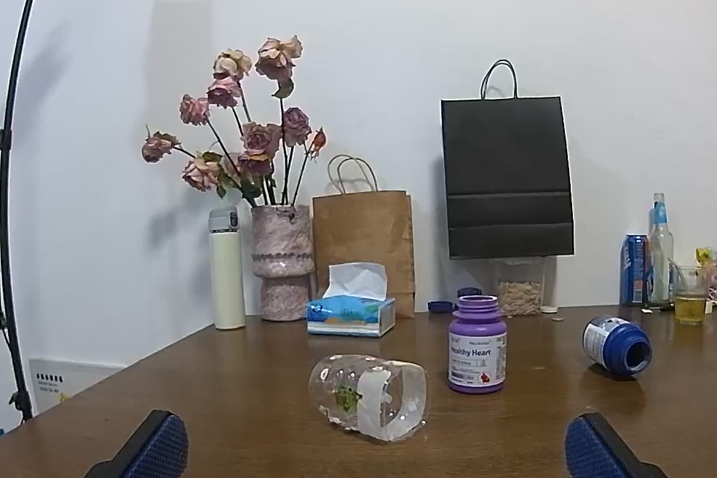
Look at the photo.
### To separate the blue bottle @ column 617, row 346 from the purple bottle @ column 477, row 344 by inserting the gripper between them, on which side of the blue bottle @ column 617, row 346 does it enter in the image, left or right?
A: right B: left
B

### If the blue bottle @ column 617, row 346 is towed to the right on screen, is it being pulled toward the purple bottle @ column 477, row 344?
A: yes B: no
B

